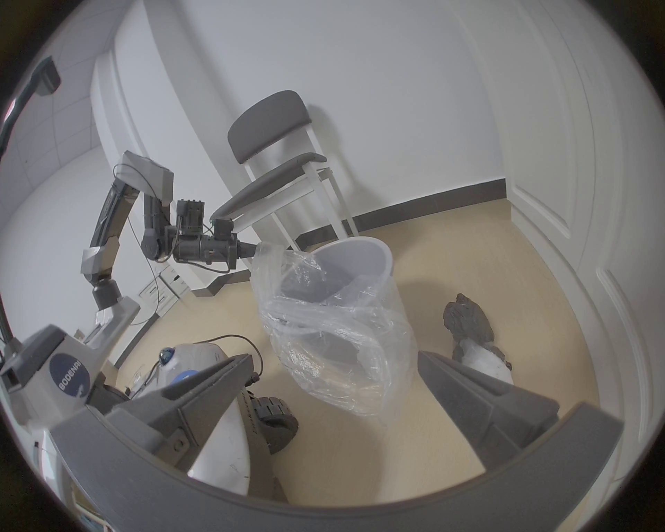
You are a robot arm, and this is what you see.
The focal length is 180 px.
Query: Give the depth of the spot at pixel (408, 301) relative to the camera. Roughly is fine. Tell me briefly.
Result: The depth of the spot at pixel (408, 301) is 47 cm.
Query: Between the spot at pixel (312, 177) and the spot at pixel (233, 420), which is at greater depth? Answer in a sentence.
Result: In this photo, of the spot at pixel (312, 177) and the spot at pixel (233, 420), the more distant one is the spot at pixel (312, 177).
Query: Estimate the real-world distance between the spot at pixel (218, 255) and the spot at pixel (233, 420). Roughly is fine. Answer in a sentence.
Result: distance from the spot at pixel (218, 255) to the spot at pixel (233, 420) is roughly 27 cm
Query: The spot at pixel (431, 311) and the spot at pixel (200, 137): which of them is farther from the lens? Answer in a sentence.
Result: In terms of distance to the camera, between the spot at pixel (431, 311) and the spot at pixel (200, 137) the larger belongs to the spot at pixel (200, 137).
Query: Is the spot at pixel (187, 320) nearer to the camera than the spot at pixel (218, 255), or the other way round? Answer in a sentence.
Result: Depth-wise, of the spot at pixel (218, 255) and the spot at pixel (187, 320), the nearer is the spot at pixel (218, 255).
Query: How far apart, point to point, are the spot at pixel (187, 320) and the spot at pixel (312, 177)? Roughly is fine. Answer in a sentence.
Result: The direct distance between the spot at pixel (187, 320) and the spot at pixel (312, 177) works out to 155 cm.
